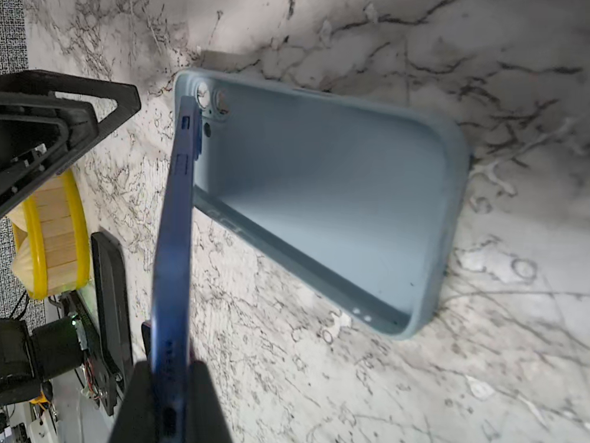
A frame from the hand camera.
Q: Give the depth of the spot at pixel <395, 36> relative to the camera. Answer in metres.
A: approx. 0.137 m
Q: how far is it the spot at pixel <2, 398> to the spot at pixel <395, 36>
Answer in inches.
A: approx. 20.8 in
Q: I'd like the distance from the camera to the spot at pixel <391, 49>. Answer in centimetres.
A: approx. 13.9 cm
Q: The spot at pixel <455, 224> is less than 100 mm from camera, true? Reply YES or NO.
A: NO
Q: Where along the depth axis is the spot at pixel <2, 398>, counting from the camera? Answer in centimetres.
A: approx. 41.6 cm
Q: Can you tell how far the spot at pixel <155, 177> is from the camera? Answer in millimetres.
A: approx. 276 mm
